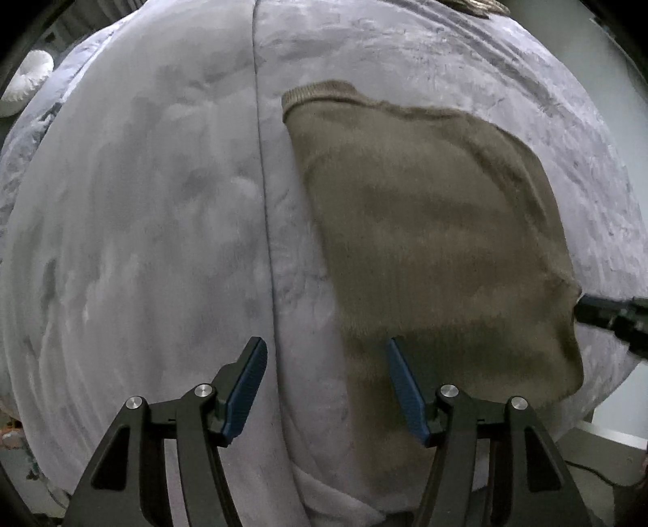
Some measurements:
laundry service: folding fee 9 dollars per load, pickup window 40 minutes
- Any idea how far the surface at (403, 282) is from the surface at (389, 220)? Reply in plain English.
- Estimated: 37 mm.
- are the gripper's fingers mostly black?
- yes, mostly black
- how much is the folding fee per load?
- 9 dollars
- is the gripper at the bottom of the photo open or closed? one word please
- open
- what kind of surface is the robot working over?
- a soft grey plush cover
